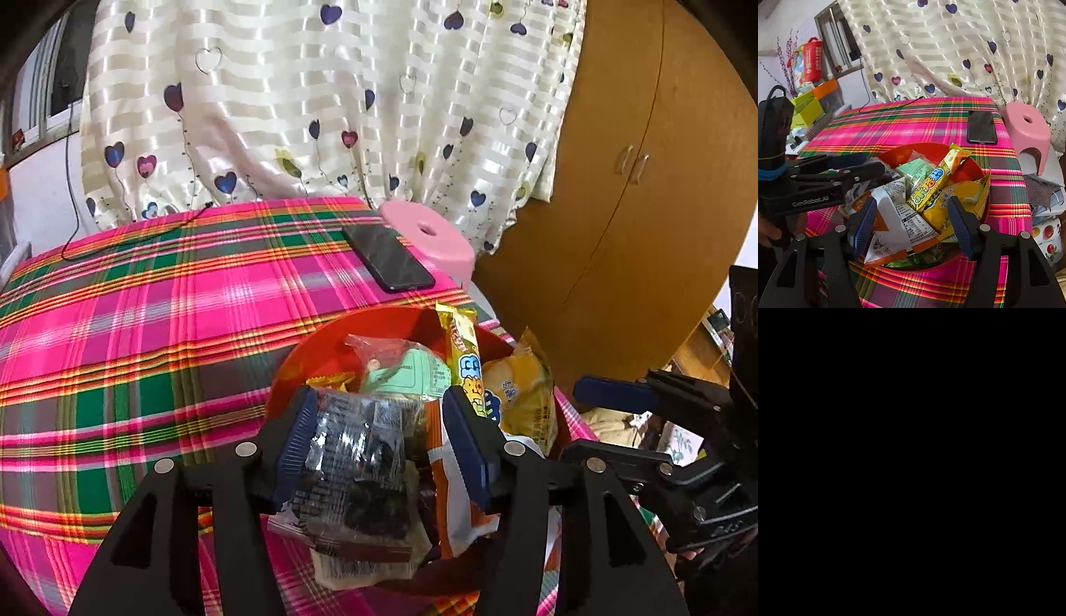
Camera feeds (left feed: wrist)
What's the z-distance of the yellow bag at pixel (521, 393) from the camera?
7.2 in

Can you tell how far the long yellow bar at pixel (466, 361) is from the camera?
7.4 in

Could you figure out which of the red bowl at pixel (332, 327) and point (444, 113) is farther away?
point (444, 113)

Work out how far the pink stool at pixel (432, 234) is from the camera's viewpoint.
25.9 in

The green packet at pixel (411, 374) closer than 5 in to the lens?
no

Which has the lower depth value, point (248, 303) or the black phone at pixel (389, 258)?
point (248, 303)

